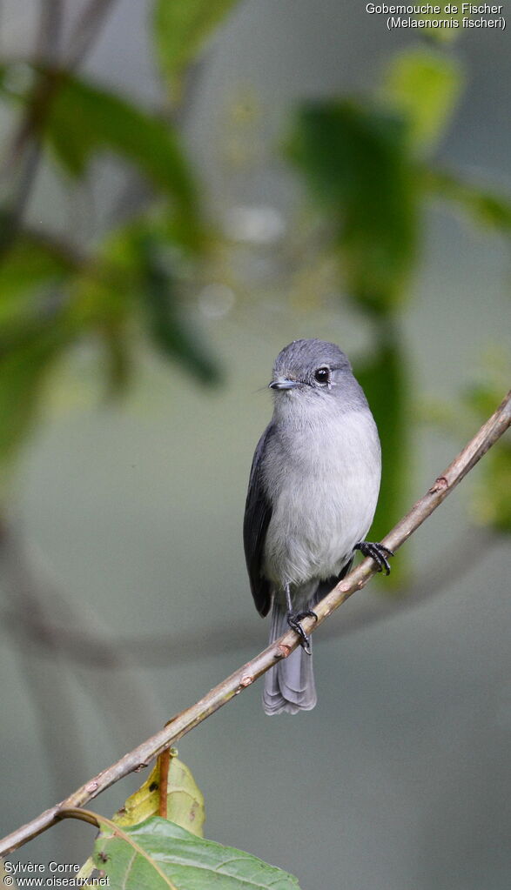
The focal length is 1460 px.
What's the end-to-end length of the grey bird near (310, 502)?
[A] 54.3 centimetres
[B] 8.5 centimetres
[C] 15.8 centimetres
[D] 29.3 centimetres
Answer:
C
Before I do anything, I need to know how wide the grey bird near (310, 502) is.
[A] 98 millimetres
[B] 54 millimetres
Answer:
B
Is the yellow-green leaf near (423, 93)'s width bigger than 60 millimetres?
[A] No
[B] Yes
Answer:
A
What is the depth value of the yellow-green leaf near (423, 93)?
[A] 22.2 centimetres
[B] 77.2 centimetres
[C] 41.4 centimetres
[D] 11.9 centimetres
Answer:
B
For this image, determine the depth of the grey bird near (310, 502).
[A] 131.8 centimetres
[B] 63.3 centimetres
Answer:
B
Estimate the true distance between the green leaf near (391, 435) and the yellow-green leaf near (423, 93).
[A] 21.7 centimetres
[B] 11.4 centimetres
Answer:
A
